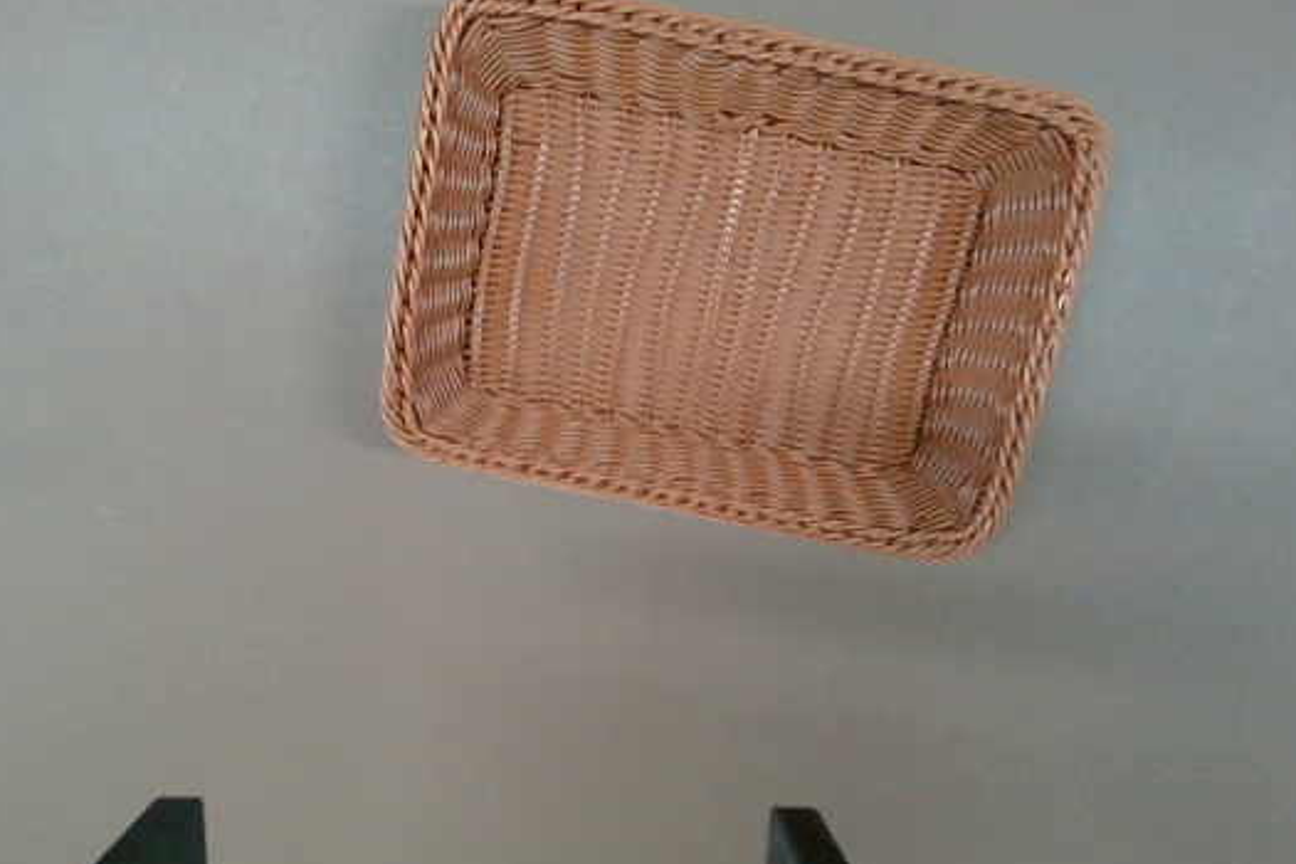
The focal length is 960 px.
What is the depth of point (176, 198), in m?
0.549
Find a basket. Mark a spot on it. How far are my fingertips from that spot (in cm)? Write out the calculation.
Where the fingertips would meet: pixel (488, 858), depth ≈ 16.4 cm
Basket: pixel (746, 275), depth ≈ 54.9 cm
Ahead = object depth − fingertip depth = 54.9 − 16.4 = 38.5 cm
Right of the fingertips ≈ 12.4 cm
Down from the fingertips ≈ -19.0 cm
Straight-line distance = √(ahead² + right² + down²) = √(38.5² + 12.4² + (-19.0)²) = 44.7 cm
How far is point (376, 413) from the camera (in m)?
0.576
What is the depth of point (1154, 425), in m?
0.567
